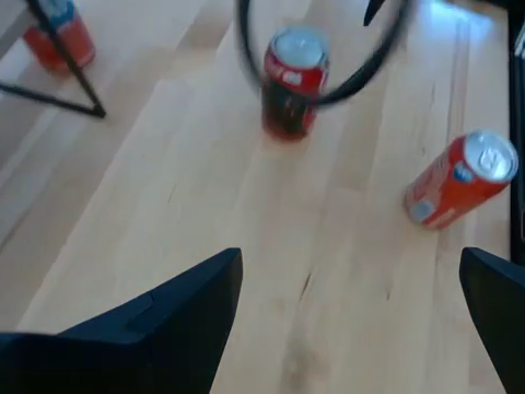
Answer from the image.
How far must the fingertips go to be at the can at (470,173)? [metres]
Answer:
0.25m
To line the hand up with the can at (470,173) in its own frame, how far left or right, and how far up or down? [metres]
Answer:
right 0.13m; down 0.03m
